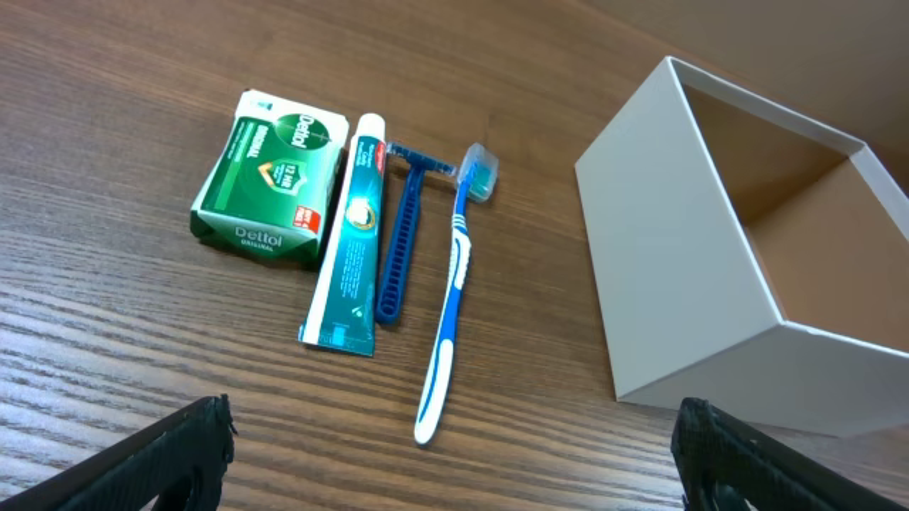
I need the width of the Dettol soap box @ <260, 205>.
0.052 m
